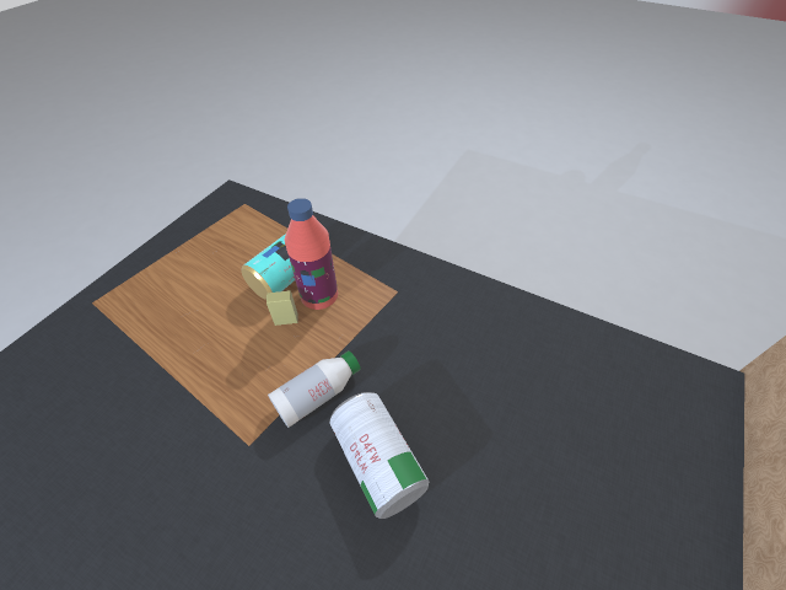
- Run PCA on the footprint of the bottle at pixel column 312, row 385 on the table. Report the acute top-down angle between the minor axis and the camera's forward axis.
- 39 deg
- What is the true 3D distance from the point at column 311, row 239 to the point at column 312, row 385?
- 19 cm
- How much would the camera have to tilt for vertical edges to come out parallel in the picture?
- 51 deg
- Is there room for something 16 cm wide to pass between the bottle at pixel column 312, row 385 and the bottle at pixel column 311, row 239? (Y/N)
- N
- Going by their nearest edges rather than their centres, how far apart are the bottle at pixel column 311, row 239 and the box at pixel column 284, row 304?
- 2 cm
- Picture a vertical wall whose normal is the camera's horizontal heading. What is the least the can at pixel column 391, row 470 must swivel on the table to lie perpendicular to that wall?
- 30 deg
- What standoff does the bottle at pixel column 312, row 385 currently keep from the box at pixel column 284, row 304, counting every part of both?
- 10 cm
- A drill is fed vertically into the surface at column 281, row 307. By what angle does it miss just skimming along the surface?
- 1 deg
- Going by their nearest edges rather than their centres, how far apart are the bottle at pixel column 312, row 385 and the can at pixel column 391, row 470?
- 3 cm
